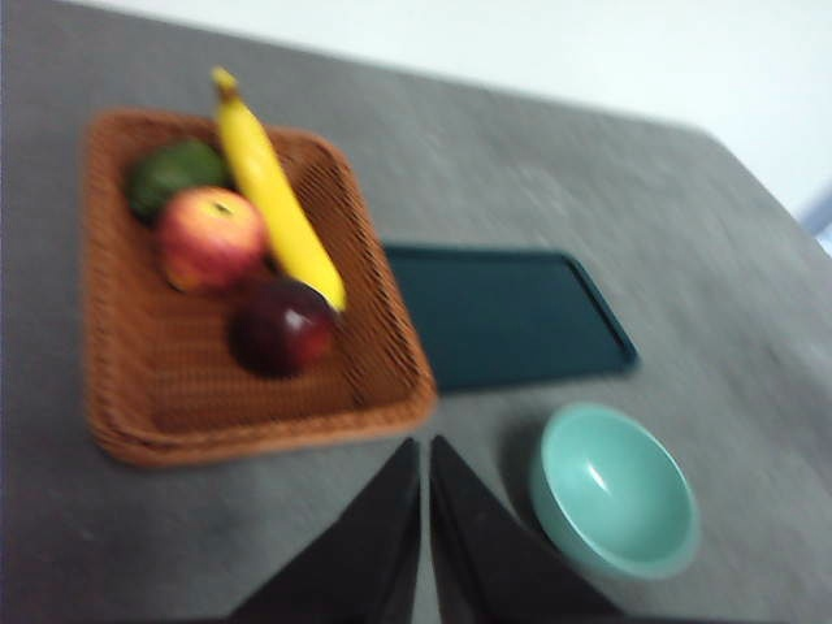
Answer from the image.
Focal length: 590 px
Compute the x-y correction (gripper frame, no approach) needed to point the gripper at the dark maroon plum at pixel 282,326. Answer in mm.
In the gripper frame, pointing the fingers straight at the dark maroon plum at pixel 282,326 calls for a shift of 89 millimeters left and 64 millimeters down.
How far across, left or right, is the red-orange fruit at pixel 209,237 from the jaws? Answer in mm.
138 millimeters left, roughly.
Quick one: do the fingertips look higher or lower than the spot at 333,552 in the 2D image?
In the 2D image, the fingertips appear higher than the spot at 333,552.
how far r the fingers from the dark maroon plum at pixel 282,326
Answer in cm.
That's about 25.7 centimeters.
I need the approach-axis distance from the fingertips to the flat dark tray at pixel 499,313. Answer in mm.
Estimated 411 millimeters.
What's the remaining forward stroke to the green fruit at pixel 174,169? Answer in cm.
Still 32.2 centimeters.
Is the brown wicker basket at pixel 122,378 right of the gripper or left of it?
Confirmed: left.
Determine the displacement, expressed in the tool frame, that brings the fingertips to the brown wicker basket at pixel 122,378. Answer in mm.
The gripper should go 163 millimeters left, 73 millimeters down and 180 millimeters forward.
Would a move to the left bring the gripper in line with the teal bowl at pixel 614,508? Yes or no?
No
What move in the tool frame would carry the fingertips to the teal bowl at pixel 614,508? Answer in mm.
The fingertips will meet the teal bowl at pixel 614,508 after a gripper-frame move of 144 millimeters right, 229 millimeters down and 269 millimeters forward.
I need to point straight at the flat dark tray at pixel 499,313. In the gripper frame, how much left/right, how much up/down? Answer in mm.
The alignment correction needed for the flat dark tray at pixel 499,313 in the gripper's frame is 68 millimeters right and 123 millimeters down.
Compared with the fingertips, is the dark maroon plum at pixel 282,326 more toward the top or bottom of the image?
The dark maroon plum at pixel 282,326 is closer to the top edge than the fingertips.
